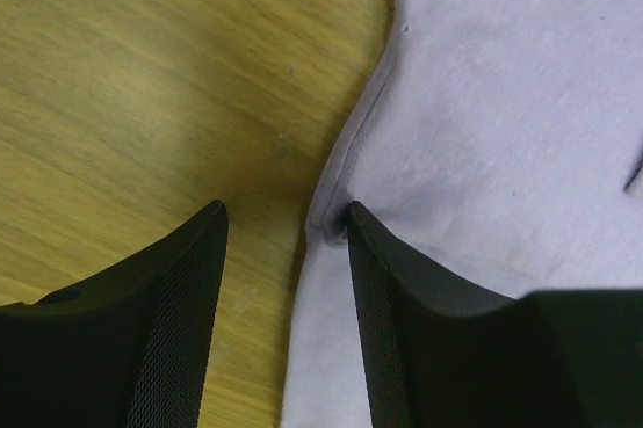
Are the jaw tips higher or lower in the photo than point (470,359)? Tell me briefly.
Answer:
In the photo, the jaw tips appear higher than point (470,359).
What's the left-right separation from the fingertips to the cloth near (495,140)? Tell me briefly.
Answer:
0.069 meters to the right, approximately.
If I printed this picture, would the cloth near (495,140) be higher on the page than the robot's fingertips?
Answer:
Yes.
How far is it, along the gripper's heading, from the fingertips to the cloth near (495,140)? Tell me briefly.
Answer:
Approx. 0.017 meters.
